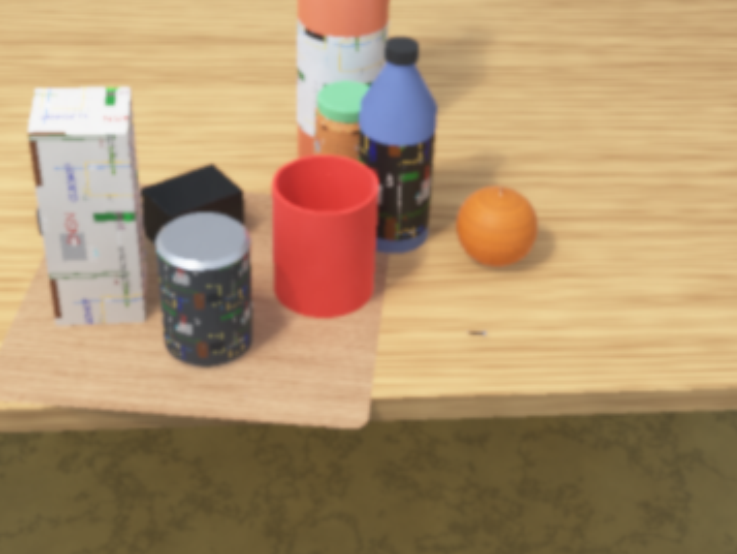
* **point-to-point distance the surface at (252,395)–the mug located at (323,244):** 13.8 centimetres.
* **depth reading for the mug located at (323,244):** 111.3 centimetres.
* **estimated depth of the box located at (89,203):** 107.1 centimetres.
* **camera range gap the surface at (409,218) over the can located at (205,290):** 16.6 centimetres.
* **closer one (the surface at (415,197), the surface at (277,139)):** The surface at (415,197).
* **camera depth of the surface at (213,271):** 104.3 centimetres.
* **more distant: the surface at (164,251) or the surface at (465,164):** The surface at (465,164).
